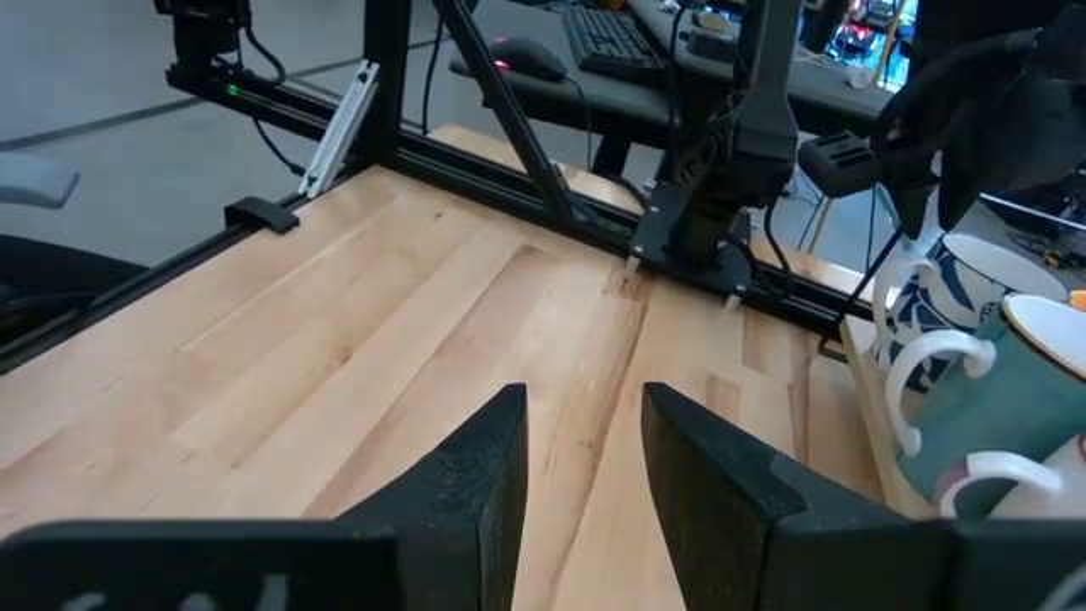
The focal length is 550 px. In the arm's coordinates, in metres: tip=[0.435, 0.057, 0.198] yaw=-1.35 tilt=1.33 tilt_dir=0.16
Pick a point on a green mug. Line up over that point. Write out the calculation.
Green mug: at (1005, 404)
Spot straight below the gripper: below the image
Offset right in the image ≈ 0.275 m
Offset up in the image ≈ 0.139 m
Image right, in the arm's axes = (cos(yaw), sin(yaw)) = (cos(-1.35), sin(-1.35)) = (0.219, -0.976)
Image up, in the arm's axes = (-sin(yaw), cos(yaw)) = (0.976, 0.219)
Move = offset right × image right + offset up × image up = 0.275 × (0.219, -0.976) + 0.139 × (0.976, 0.219) = (0.196, -0.238) m
Target = tip + move = (0.435, 0.057) + (0.196, -0.238) = (0.631, -0.181) m
Length of the move = √(0.196² + (-0.238)²) = 0.308 m
Lined up already (within 0.02 m)? 0.308 ≥ 0.02, so no
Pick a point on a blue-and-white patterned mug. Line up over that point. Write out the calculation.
Blue-and-white patterned mug: at (971, 272)
Spot straight below the gripper: below the image
Offset right in the image ≈ 0.301 m
Offset up in the image ≈ 0.239 m
Image right, in the arm's axes = (cos(yaw), sin(yaw)) = (cos(-1.35), sin(-1.35)) = (0.219, -0.976)
Image up, in the arm's axes = (-sin(yaw), cos(yaw)) = (0.976, 0.219)
Move = offset right × image right + offset up × image up = 0.301 × (0.219, -0.976) + 0.239 × (0.976, 0.219) = (0.299, -0.241) m
Target = tip + move = (0.435, 0.057) + (0.299, -0.241) = (0.734, -0.184) m
Length of the move = √(0.299² + (-0.241)²) = 0.384 m
Lined up already (within 0.02 m)? 0.384 ≥ 0.02, so no
